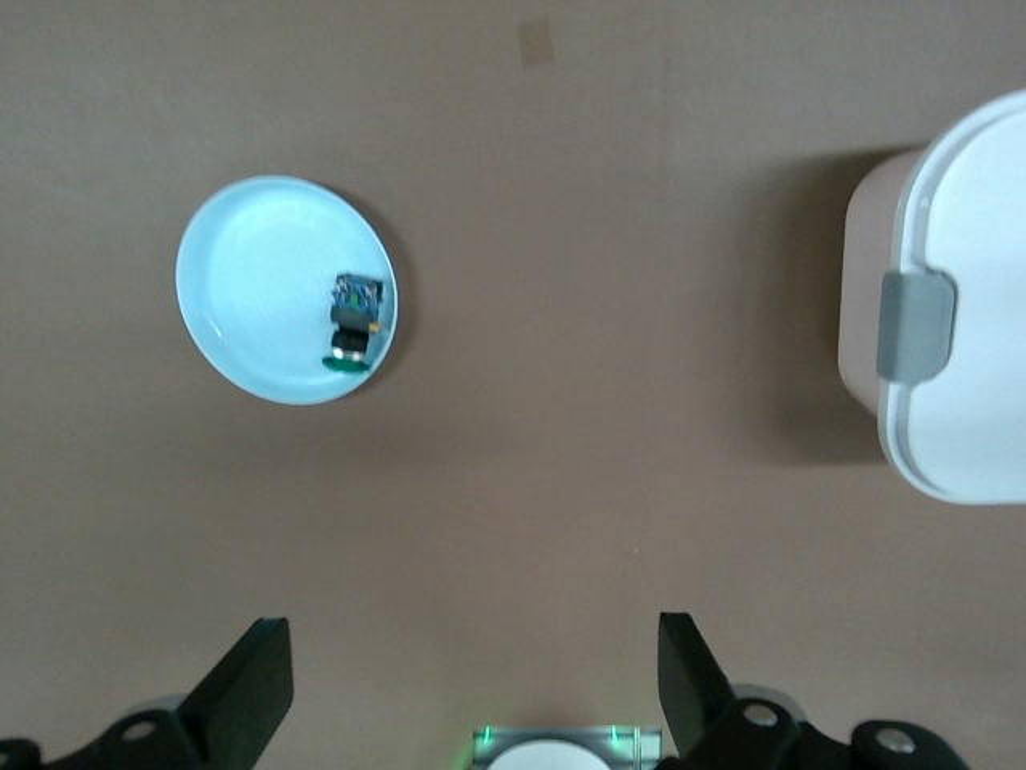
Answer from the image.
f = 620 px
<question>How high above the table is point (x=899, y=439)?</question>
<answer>14.9 centimetres</answer>
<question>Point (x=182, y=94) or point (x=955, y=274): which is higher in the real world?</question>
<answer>point (x=955, y=274)</answer>
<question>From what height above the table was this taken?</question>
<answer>51.2 centimetres</answer>
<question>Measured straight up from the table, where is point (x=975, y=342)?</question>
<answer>15.6 centimetres</answer>
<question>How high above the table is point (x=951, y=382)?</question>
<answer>15.5 centimetres</answer>
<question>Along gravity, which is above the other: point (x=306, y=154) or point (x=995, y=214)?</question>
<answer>point (x=995, y=214)</answer>
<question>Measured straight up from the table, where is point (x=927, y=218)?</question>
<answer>15.5 centimetres</answer>
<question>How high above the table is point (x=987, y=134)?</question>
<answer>15.5 centimetres</answer>
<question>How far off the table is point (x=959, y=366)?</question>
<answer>15.5 centimetres</answer>
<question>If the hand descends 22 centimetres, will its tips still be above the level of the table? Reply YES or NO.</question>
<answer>YES</answer>
